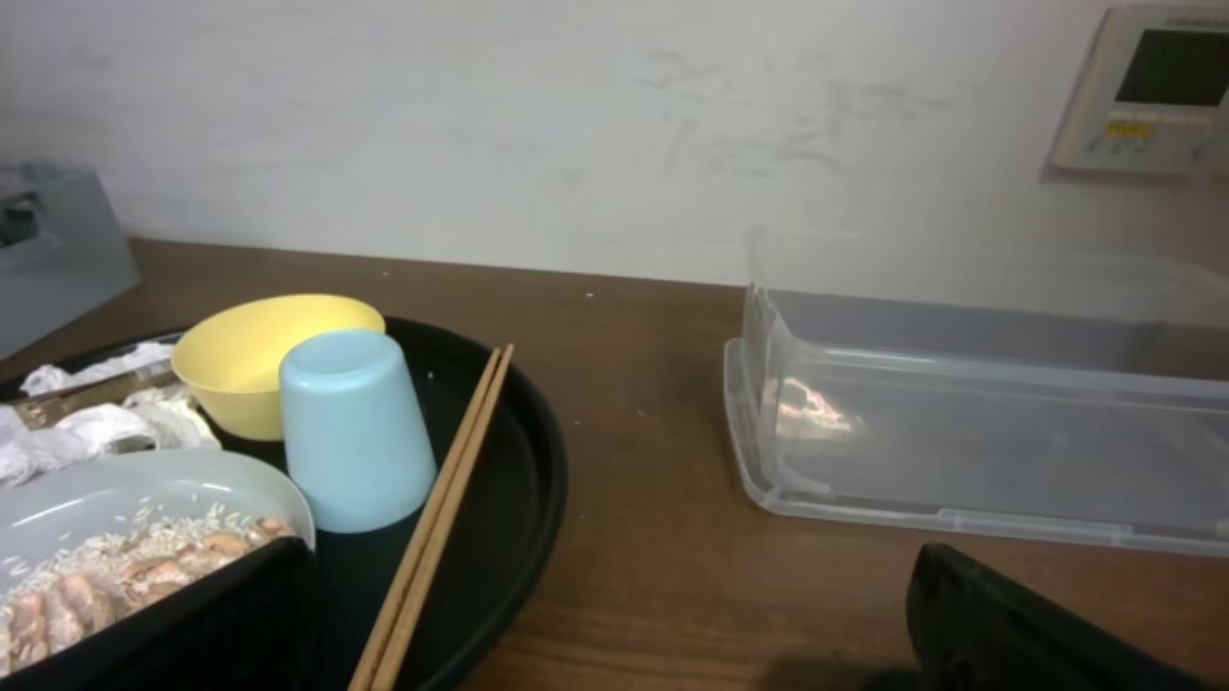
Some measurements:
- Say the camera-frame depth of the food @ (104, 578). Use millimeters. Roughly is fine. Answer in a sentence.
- As far as I can tell, the food @ (104, 578) is 272 mm from the camera.
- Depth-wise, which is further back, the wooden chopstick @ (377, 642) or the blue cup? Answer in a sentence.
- Between the wooden chopstick @ (377, 642) and the blue cup, the more distant from the lens is the blue cup.
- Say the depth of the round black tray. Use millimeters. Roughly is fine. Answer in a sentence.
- The range from the camera to the round black tray is 325 mm.
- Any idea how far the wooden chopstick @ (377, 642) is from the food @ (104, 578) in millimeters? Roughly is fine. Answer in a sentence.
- The wooden chopstick @ (377, 642) and the food @ (104, 578) sit about 129 mm from each other.
